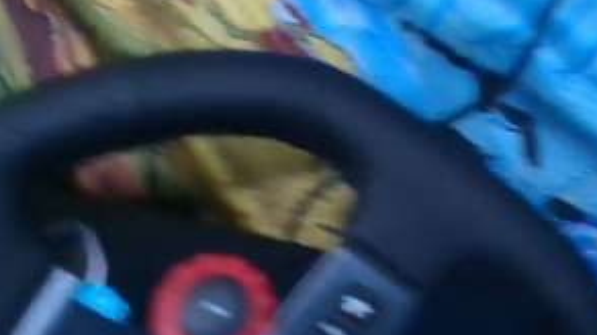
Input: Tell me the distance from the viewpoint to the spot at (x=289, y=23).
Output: 37.7cm.
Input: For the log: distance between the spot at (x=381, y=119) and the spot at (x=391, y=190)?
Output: 2.4cm.
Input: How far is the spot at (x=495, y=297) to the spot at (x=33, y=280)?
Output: 14.6cm.
